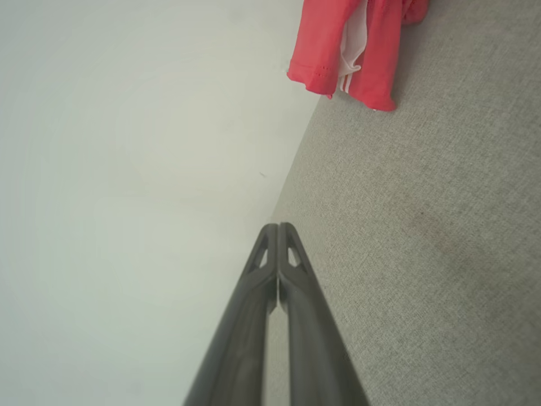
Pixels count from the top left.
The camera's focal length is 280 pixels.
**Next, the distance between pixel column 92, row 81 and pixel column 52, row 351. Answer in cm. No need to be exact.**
~72 centimetres

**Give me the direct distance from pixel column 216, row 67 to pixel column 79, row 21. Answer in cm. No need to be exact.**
~22 centimetres

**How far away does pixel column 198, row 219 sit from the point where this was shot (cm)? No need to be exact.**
~63 centimetres

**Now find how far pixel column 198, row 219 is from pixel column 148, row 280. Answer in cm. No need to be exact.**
~21 centimetres

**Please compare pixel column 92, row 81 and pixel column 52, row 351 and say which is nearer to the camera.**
pixel column 92, row 81

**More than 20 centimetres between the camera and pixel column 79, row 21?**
yep

